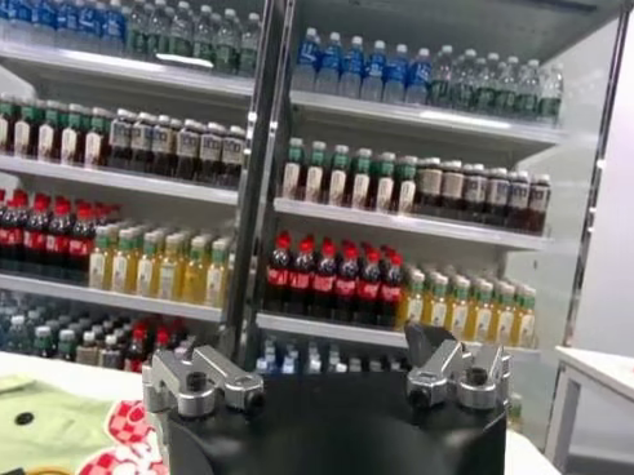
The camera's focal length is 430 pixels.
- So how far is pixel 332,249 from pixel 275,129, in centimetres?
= 40.2
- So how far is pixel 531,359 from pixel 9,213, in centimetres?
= 166.8
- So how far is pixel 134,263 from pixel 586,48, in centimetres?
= 164.1
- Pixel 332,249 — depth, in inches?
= 52.7
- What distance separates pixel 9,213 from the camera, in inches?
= 51.0
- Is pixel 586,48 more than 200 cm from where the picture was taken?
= nope
